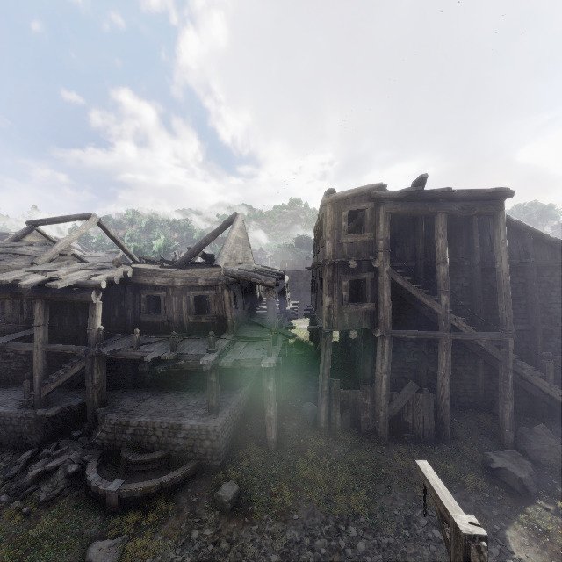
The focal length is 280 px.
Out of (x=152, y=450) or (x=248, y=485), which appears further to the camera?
(x=152, y=450)

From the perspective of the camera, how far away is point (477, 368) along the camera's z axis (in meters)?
12.9

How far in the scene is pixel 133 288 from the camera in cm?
1325

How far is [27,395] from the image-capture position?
37.5 ft

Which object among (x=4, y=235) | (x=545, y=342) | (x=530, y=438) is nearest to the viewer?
(x=530, y=438)

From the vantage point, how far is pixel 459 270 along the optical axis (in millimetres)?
13109

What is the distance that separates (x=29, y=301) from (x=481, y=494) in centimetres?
2006

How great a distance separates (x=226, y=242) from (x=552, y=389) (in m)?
14.8

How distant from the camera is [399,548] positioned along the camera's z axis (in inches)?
292

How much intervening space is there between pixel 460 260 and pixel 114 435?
1608cm

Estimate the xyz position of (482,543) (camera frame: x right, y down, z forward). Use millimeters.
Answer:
(2419, 3146, 3373)

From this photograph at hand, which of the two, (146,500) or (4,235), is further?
(4,235)

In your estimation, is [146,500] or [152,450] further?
[152,450]

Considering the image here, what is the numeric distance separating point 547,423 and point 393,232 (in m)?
10.5

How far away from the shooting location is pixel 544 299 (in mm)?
12820

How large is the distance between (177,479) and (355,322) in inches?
323

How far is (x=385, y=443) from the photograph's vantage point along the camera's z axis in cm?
1088

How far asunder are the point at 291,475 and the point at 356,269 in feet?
25.6

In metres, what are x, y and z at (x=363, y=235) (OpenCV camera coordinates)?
(3.33, -1.83, 11.38)

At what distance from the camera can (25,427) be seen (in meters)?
10.8

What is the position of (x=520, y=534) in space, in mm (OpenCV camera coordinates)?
(6623, 7012, 7777)

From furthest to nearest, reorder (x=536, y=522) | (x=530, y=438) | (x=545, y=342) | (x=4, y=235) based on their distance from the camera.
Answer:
(x=4, y=235), (x=545, y=342), (x=530, y=438), (x=536, y=522)

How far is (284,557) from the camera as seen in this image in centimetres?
724
